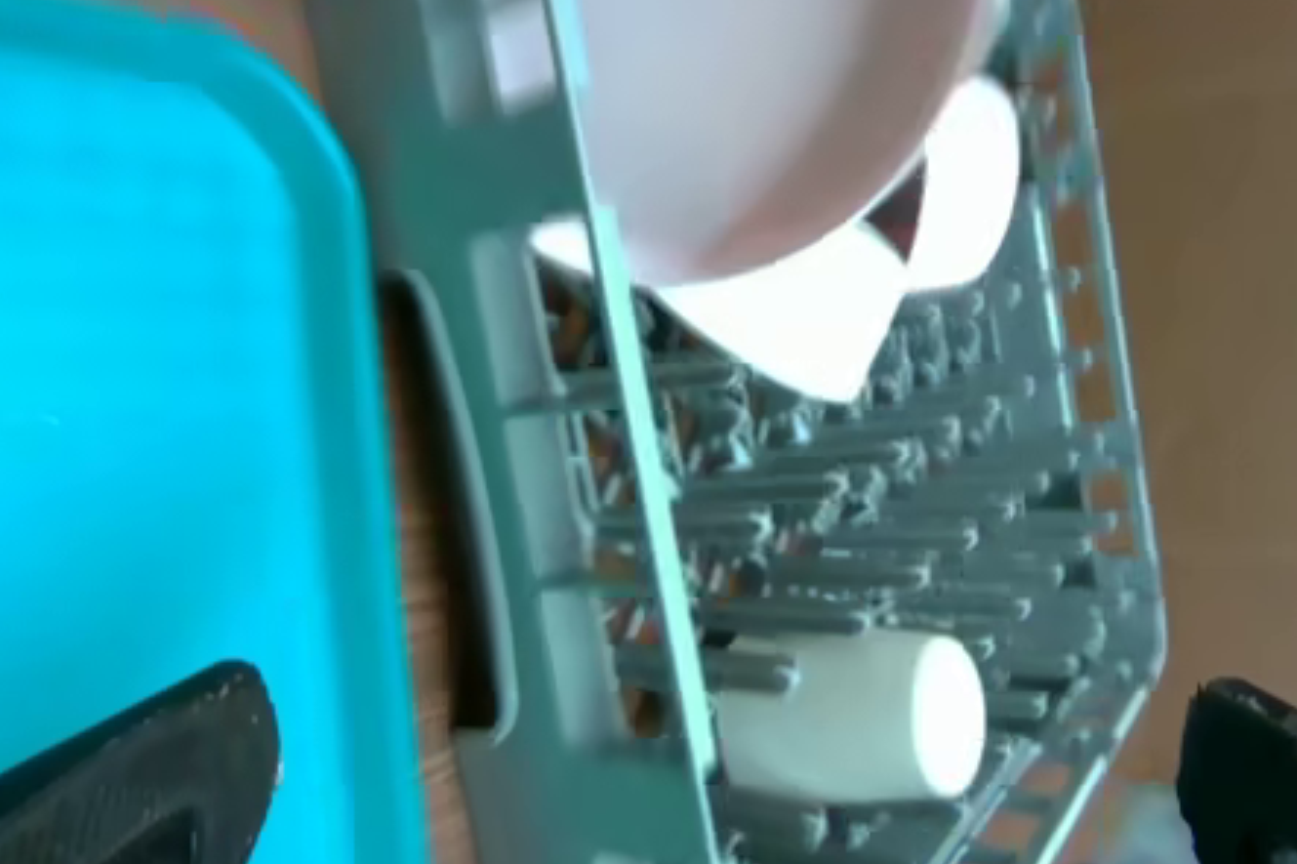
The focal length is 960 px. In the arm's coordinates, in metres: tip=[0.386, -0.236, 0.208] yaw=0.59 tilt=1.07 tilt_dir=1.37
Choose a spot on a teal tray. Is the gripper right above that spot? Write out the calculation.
Teal tray: pixel (95, 458)
Where the gripper would land: (7, 623)
Offset right in the image ≈ 0.013 m
Offset up in the image ≈ 0.042 m
Image right, in the arm's axes = (cos(yaw), sin(yaw)) = (cos(0.59), sin(0.59)) = (0.831, 0.556)
Image up, in the arm's axes = (-sin(yaw), cos(yaw)) = (-0.556, 0.831)
Move = offset right × image right + offset up × image up = 0.013 × (0.831, 0.556) + 0.042 × (-0.556, 0.831) = (-0.013, 0.042) m
Target = tip + move = (0.386, -0.236) + (-0.013, 0.042) = (0.373, -0.194) m
Length of the move = √((-0.013)² + 0.042²) = 0.044 m
Lined up (within 0.02 m)? 0.044 ≥ 0.02, so no
